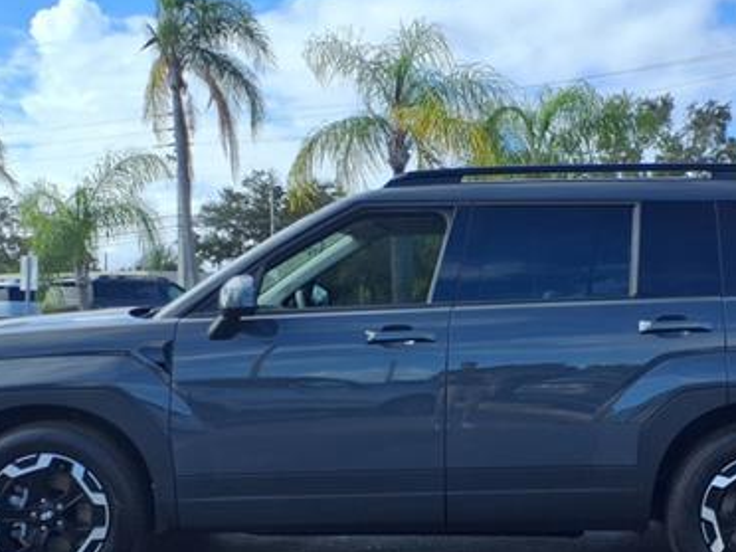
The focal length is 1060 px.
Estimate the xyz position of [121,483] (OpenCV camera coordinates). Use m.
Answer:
(-1.12, 0.94, 4.84)

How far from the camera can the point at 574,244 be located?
193 inches

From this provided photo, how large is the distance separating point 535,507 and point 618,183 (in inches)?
61.9

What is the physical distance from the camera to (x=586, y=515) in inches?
186

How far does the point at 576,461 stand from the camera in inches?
184

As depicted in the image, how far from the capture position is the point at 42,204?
26.3m

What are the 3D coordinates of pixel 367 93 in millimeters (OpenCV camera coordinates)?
(-5, -2773, 16447)

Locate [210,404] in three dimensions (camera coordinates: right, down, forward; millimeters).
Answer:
(-707, 581, 4806)

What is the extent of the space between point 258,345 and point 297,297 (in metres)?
0.30

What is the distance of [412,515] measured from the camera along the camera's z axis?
476 cm

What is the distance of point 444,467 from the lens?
15.5 feet

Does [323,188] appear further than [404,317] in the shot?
Yes

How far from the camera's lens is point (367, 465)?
4735mm

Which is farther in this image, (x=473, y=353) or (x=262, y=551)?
(x=262, y=551)

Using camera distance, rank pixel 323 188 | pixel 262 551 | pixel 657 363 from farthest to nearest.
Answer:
pixel 323 188 → pixel 262 551 → pixel 657 363

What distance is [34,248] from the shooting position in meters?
26.0

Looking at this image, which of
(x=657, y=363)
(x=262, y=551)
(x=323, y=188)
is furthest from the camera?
(x=323, y=188)

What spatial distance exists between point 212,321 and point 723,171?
2542 millimetres

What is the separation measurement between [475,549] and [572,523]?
3.66ft

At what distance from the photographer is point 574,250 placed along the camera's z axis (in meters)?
4.88

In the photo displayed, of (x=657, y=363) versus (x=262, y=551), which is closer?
(x=657, y=363)

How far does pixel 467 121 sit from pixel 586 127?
11.4 ft

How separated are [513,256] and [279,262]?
1082mm
